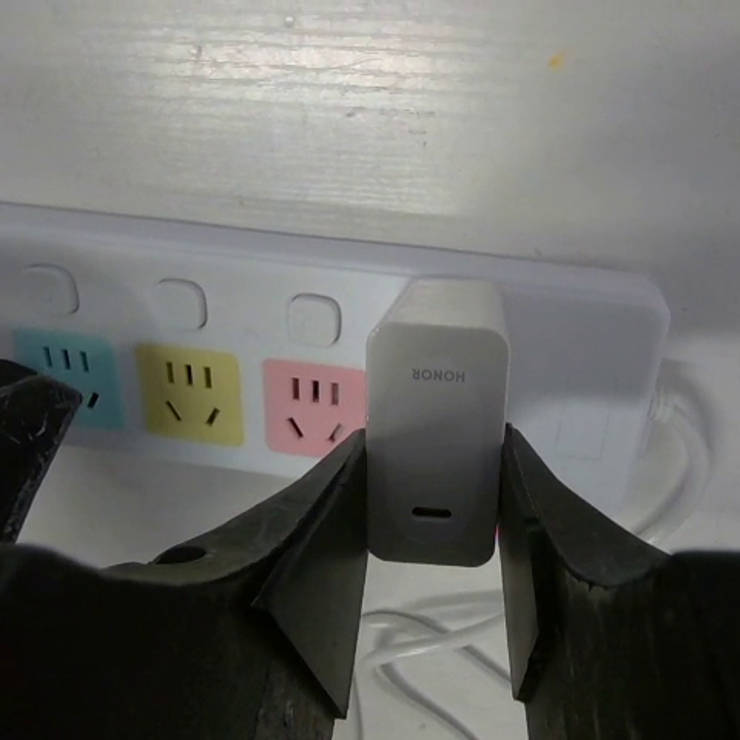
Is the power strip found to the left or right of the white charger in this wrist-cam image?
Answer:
Left.
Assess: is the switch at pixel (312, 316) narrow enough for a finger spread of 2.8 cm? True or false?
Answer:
True.
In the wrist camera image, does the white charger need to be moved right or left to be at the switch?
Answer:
Left.
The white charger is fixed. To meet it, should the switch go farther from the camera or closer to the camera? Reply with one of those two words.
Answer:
Closer.
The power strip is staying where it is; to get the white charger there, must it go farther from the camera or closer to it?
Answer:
Farther.
